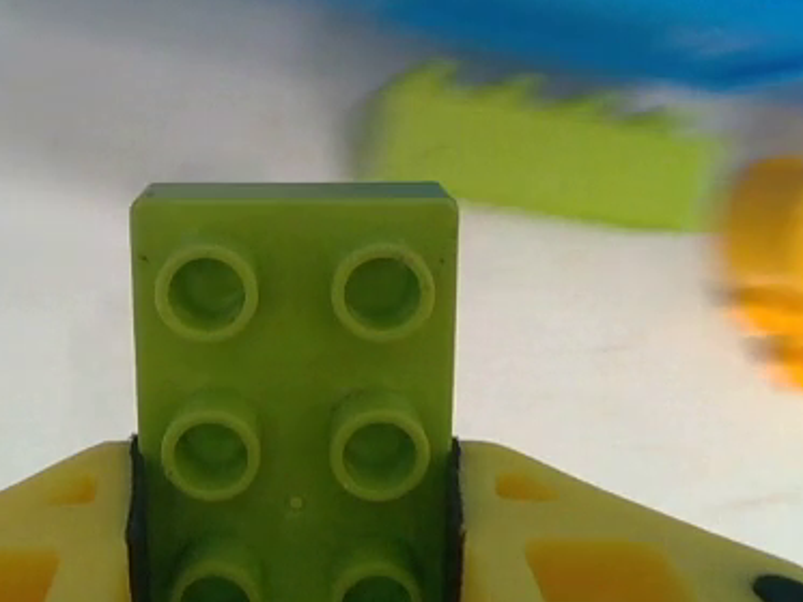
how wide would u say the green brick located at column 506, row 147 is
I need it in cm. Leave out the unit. 2.1
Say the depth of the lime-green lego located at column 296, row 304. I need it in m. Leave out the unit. 0.082
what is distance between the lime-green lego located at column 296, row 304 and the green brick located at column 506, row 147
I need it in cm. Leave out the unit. 8.8
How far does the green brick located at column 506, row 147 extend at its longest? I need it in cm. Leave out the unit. 6.7
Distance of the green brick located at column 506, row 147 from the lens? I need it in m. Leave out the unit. 0.158
